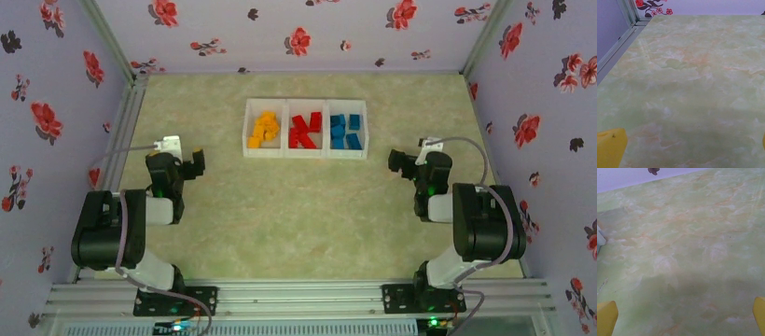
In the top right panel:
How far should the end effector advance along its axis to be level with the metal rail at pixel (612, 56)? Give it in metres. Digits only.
0.226
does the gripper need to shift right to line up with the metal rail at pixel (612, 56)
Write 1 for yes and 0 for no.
0
